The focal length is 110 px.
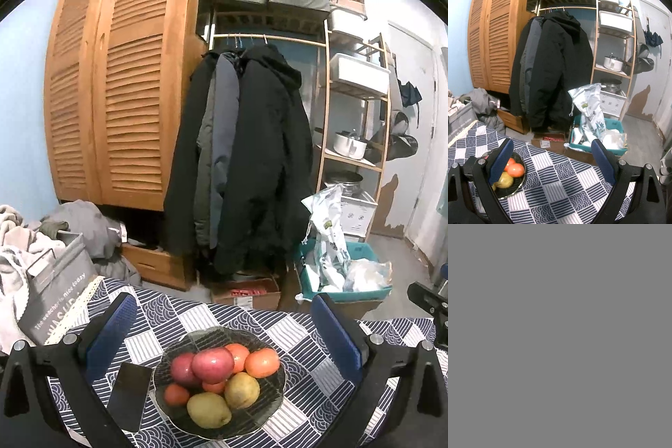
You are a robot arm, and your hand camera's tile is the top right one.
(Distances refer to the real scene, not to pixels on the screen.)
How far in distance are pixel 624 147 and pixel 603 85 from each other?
487 millimetres

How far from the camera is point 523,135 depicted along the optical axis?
0.999 metres

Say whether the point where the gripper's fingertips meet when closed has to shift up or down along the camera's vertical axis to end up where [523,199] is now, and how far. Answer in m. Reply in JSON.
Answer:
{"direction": "down", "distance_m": 0.262}

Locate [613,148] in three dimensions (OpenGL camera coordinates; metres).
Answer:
(0.308, -0.207, -0.528)

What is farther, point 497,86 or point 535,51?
point 497,86

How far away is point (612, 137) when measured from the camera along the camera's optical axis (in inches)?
21.72

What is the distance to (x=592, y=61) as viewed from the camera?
77.5 centimetres

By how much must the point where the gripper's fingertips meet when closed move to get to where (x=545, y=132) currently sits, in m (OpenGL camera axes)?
(-0.124, -0.144, -0.791)

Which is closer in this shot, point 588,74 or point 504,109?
point 588,74

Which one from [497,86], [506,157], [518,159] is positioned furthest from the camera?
[497,86]

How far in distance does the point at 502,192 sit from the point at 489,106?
2.487ft

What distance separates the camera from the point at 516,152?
0.445m

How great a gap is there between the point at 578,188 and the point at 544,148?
1.652 ft

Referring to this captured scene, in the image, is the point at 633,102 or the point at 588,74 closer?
the point at 588,74

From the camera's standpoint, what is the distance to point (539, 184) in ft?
1.027

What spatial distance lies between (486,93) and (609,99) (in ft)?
3.357

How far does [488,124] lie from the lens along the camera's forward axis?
2.694 feet

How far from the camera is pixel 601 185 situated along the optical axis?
1.088 ft

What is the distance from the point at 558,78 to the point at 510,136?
76.9 cm

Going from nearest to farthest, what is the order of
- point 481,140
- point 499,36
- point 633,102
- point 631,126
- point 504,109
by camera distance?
point 481,140, point 499,36, point 504,109, point 631,126, point 633,102

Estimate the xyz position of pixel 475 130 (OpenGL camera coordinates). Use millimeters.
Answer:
(-513, -113, -496)

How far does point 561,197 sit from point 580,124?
403 mm

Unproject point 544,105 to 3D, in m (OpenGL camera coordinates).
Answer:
(-0.091, 0.040, -0.625)

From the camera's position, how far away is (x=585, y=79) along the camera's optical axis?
68.6 cm

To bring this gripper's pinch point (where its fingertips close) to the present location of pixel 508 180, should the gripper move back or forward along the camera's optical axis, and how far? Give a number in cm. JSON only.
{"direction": "forward", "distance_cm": 15.3}

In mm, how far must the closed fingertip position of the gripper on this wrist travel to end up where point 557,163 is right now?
326

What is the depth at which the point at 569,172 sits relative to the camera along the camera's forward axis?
1.241 ft
